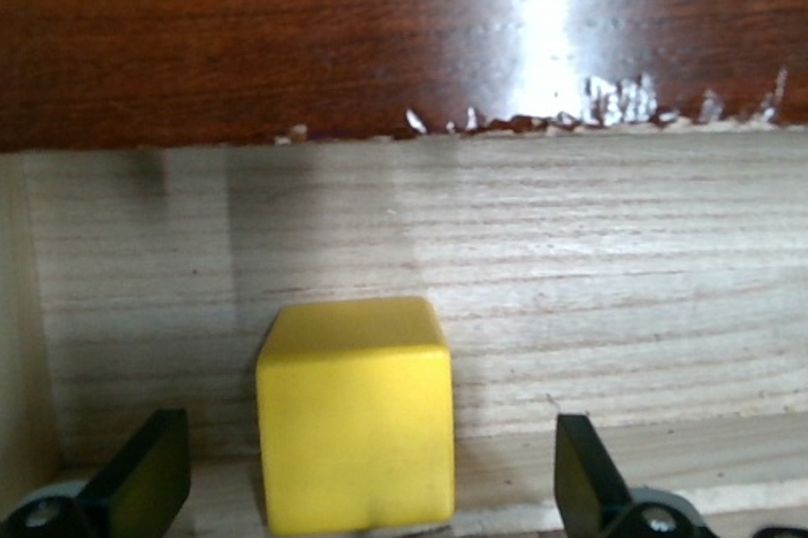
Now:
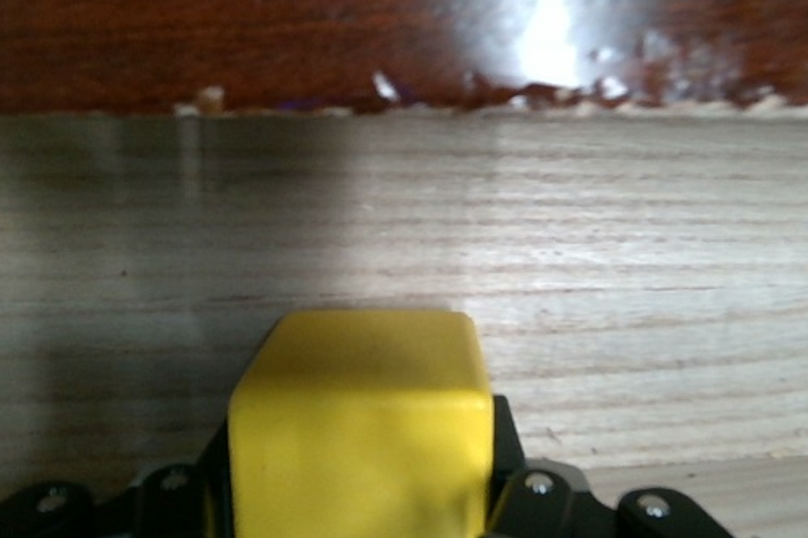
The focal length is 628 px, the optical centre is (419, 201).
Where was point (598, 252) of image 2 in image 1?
[584, 244]
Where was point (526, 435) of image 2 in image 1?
[529, 400]
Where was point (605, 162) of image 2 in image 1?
[586, 169]
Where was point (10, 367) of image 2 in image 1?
[103, 351]
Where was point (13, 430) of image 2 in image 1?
[106, 404]
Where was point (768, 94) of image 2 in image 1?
[678, 117]
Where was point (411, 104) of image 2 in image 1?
[432, 131]
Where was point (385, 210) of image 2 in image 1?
[406, 214]
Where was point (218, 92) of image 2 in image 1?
[303, 128]
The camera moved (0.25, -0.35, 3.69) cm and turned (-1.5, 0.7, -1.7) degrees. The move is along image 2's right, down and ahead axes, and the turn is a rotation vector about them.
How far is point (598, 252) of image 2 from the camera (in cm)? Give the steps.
In image 1: (584, 244)
Lens distortion: small
Without the rotation = (584, 244) rotated by (1.5, -0.7, 1.7) degrees = (574, 232)
Parallax in x = 574 - 598 = -24 px
Pixels from centre = 574 - 419 = 155 px
Depth = (focal length * move right - pixels from centre * move ahead) / parallax = (628 * 0.25 - 155 * 3.69) / (-24) = (157 - 571.95) / (-24) = -414.95 / (-24) = 17.3 cm
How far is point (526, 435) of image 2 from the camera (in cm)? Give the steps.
In image 1: (529, 400)
Lens distortion: small
Without the rotation = (529, 400) rotated by (1.5, -0.7, 1.7) degrees = (515, 385)
Parallax in y = 385 - 435 = -50 px
Pixels from centre = 385 - 201 = 184 px
Depth = (focal length * move down - pixels from centre * move ahead) / parallax = (628 * (-0.35) - 184 * 3.69) / (-50) = (-219.8 - 678.96) / (-50) = -898.76 / (-50) = 18.0 cm
